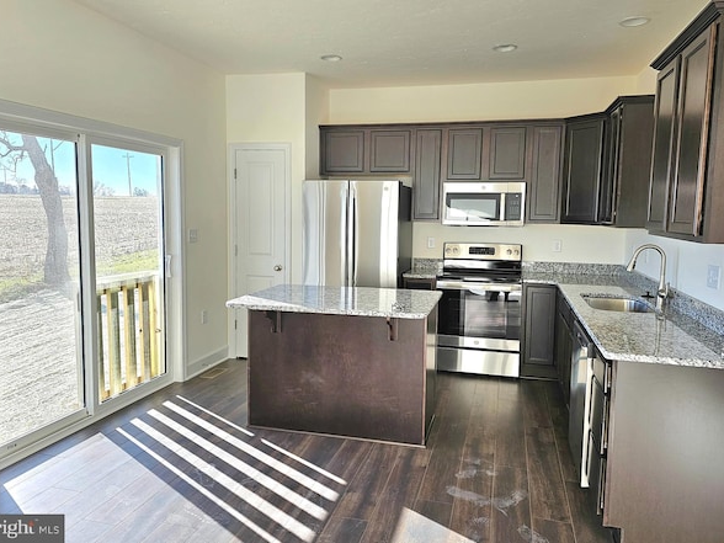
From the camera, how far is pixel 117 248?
396cm

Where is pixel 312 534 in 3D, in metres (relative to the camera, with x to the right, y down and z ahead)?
(-0.23, 1.21, 2.41)

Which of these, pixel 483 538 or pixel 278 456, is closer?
pixel 483 538

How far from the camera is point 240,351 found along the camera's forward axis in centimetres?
538

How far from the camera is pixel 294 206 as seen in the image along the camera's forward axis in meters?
5.10

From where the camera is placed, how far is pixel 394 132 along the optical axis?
204 inches

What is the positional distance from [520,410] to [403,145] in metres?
2.71

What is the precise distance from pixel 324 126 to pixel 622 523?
430cm

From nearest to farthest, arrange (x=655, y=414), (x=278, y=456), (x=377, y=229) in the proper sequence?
(x=655, y=414)
(x=278, y=456)
(x=377, y=229)

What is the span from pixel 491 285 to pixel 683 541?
107 inches

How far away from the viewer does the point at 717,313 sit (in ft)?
8.76

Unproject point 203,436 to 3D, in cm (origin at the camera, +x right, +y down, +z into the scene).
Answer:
(-105, 110, 349)

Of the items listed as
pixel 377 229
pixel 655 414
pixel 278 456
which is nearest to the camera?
pixel 655 414

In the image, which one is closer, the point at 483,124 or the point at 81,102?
the point at 81,102

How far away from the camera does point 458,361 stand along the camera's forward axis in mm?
4880

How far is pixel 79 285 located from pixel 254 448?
64.6 inches

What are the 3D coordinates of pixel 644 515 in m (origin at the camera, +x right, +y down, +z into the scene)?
(1.24, 1.07, 2.26)

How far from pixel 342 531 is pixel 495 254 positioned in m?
3.46

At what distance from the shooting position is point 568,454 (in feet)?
10.6

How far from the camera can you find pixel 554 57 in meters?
4.29

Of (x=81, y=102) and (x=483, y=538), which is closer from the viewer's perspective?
(x=483, y=538)

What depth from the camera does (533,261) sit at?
5.24 meters

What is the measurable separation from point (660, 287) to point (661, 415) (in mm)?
1388
